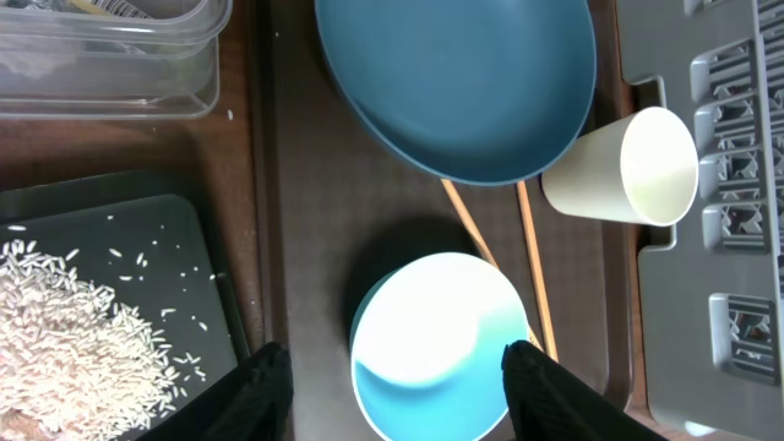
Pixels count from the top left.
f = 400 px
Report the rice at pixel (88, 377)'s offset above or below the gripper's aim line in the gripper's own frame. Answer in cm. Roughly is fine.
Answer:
down: 9 centimetres
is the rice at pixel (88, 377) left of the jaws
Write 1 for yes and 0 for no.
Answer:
1
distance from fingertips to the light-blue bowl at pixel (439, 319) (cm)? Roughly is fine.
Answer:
19 centimetres
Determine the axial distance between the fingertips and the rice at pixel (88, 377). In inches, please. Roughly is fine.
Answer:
3 inches
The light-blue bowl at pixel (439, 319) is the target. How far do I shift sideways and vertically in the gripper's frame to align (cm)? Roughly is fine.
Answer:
right: 3 centimetres and down: 11 centimetres
